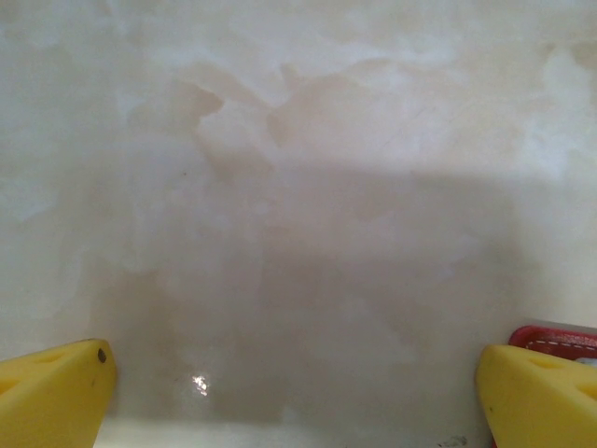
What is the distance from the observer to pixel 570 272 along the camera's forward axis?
0.091 metres

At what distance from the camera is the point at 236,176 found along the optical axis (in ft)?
0.303

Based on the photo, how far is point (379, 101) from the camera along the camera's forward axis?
9.0 cm

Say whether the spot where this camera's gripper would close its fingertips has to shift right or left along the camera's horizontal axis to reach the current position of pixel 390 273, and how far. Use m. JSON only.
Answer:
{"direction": "right", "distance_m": 0.024}

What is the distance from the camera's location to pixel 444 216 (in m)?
0.091

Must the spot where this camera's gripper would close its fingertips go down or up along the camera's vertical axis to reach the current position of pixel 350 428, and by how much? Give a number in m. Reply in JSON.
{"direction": "down", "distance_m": 0.019}

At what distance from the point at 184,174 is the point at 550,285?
0.317 feet

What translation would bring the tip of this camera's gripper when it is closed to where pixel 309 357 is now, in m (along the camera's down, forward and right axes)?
(-0.001, 0.001, 0.004)

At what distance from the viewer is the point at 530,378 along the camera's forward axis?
74 millimetres

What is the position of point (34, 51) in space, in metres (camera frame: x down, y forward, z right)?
(-0.044, 0.092, -0.065)

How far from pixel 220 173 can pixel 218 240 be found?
0.056 ft

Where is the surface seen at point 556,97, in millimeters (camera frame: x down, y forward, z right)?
(-32, 88, 64)

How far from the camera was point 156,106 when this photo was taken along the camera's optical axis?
0.092 metres

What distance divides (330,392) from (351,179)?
0.055 meters

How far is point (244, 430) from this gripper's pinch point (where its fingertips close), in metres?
0.024

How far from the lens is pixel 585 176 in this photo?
3.52 inches

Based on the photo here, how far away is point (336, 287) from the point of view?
0.307ft

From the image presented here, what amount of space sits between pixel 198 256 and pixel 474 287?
0.071 meters

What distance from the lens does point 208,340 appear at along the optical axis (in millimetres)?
96

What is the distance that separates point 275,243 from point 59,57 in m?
0.072

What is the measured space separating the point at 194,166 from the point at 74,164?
0.031 metres

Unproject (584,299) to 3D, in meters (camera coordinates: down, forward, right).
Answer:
(0.018, 0.092, 0.074)
